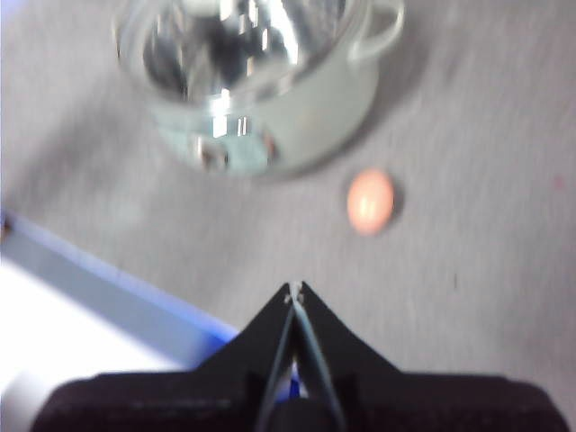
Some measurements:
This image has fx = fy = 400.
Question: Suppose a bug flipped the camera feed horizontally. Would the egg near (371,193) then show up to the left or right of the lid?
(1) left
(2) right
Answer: 1

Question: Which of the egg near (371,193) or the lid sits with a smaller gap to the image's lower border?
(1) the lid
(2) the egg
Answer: 2

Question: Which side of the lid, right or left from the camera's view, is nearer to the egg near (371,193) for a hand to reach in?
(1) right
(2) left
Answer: 1

